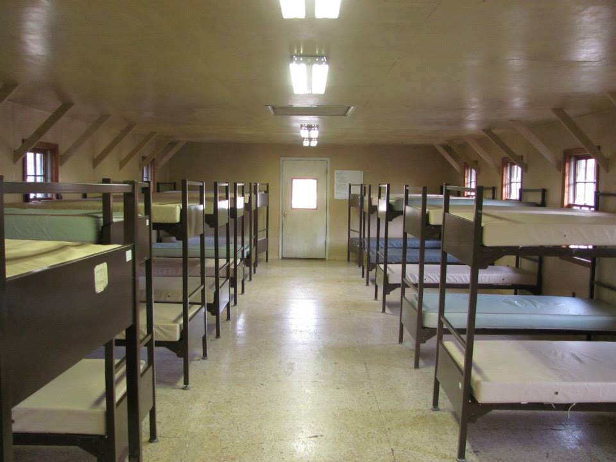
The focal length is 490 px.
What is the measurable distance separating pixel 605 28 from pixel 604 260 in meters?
3.13

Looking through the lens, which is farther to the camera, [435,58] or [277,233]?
[277,233]

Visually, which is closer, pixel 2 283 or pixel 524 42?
pixel 2 283

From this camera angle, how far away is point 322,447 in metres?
3.07

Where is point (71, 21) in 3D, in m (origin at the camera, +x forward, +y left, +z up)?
(2.53, 1.21, 1.07)

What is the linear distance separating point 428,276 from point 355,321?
3.68 ft

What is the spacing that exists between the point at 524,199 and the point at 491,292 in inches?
61.9

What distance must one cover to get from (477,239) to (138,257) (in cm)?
184

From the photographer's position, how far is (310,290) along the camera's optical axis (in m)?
7.62

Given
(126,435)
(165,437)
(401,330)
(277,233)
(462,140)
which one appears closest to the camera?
(126,435)

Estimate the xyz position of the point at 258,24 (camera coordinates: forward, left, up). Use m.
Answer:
(2.55, 0.26, 1.07)

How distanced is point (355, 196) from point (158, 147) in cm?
385

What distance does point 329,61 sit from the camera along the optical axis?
10.8 feet

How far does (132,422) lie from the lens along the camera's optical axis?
2641 mm

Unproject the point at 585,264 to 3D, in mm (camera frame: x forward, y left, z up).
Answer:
(5379, -3017, -366)

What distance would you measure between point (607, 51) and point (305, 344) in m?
3.56

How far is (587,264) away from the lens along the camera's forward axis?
17.5 feet

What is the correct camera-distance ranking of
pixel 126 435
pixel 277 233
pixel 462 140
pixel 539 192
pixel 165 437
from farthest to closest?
pixel 277 233 → pixel 462 140 → pixel 539 192 → pixel 165 437 → pixel 126 435

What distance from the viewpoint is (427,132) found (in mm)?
7656

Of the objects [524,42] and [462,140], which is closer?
[524,42]

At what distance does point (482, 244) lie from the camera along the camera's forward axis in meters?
2.75

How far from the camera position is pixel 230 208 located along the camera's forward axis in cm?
634

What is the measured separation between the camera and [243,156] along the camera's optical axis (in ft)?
34.6
